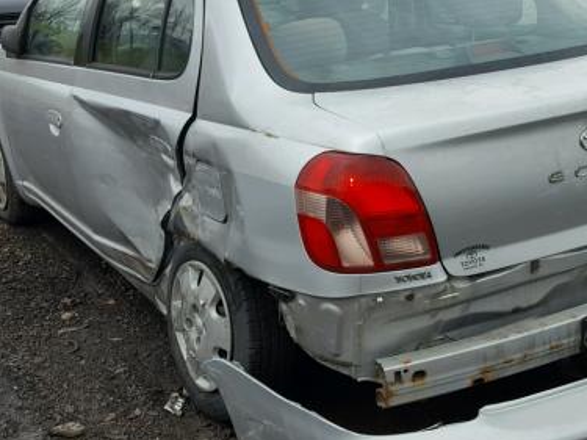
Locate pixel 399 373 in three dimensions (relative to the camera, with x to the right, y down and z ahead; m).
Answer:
(0.27, 0.39, 2.51)

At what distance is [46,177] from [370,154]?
248 cm

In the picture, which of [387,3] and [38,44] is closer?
[387,3]

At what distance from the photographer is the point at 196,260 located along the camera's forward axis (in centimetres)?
316

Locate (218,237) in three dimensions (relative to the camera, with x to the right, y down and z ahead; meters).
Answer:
(-0.22, 0.05, 2.95)

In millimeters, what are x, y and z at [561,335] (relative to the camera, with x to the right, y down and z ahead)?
(731, 318, 2662)

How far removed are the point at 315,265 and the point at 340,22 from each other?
2.95ft

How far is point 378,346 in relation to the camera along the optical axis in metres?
2.55

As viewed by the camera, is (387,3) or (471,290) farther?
(387,3)

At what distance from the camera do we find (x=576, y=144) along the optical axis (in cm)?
262

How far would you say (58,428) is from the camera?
11.5ft

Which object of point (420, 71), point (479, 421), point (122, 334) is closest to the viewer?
point (479, 421)

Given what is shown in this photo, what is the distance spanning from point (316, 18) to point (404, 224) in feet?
2.94

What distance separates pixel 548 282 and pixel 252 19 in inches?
47.6

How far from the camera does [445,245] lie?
2.52 metres

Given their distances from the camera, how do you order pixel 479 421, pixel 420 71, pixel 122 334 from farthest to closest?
pixel 122 334, pixel 420 71, pixel 479 421

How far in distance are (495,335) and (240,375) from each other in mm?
722

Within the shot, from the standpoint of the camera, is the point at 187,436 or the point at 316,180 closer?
the point at 316,180

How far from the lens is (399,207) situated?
2464 millimetres

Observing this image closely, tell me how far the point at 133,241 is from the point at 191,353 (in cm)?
58

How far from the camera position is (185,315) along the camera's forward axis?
3326mm

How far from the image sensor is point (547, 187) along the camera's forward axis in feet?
8.49

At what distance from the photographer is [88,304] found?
450cm
